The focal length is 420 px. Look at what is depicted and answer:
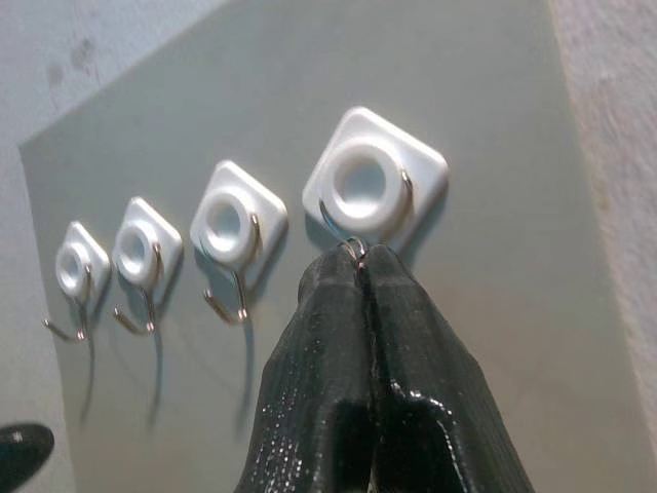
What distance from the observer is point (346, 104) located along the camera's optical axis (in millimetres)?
141

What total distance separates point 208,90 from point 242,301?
8.8 centimetres

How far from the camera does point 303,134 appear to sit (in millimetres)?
151

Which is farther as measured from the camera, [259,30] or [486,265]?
[259,30]

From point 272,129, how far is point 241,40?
0.038 m

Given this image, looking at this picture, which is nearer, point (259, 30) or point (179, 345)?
point (259, 30)

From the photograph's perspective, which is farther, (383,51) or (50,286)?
(50,286)

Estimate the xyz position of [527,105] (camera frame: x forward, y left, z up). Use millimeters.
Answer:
(114, -55, 37)

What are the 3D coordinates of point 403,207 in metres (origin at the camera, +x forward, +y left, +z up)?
(0.128, -0.024, 0.010)

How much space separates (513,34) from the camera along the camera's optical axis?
11.4 centimetres

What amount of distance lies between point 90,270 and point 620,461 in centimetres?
23.8

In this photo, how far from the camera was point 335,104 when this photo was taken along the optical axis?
143 millimetres

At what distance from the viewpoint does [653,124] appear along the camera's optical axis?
0.338 ft

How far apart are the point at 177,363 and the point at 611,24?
20.6 centimetres

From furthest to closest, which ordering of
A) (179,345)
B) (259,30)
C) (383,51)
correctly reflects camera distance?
(179,345) → (259,30) → (383,51)

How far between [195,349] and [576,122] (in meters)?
0.171

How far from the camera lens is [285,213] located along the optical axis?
0.159 metres

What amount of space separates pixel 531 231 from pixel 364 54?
7.6cm

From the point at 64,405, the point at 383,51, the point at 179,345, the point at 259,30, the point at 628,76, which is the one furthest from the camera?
the point at 64,405

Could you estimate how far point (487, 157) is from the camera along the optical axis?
0.390 feet

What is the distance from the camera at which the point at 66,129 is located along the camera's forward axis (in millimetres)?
233

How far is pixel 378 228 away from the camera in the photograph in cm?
12.9

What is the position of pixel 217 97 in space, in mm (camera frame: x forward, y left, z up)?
(172, 45, 59)
